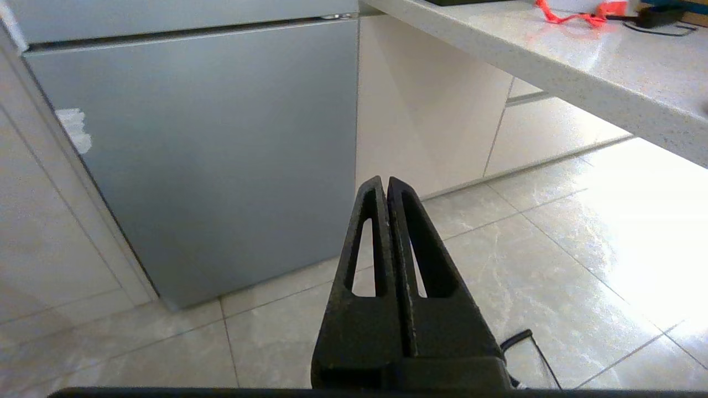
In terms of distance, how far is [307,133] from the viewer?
86.7 centimetres

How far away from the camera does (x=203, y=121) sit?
0.733 meters

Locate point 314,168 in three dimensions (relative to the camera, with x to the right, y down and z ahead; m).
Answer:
(-0.111, -0.080, 0.941)

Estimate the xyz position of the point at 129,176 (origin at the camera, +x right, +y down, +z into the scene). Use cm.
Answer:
(-46.6, -4.7, 72.9)

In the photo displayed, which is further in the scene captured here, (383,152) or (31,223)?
(383,152)

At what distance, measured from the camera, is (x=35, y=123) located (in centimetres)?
66.5

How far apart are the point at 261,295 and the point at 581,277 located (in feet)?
3.534

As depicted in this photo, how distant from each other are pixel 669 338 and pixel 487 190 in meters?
0.748

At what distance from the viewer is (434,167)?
1.296 m

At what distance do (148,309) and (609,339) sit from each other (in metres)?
1.365

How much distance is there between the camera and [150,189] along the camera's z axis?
76.5 cm

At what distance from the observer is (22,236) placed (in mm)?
770

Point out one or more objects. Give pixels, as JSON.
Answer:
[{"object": "tabletop", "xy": [608, 71]}, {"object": "red scrap", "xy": [575, 14]}]

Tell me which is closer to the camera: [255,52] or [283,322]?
[255,52]

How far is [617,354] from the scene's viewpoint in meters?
1.043

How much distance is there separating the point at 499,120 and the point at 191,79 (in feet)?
3.461

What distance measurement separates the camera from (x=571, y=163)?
1671 millimetres

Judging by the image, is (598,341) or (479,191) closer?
(598,341)
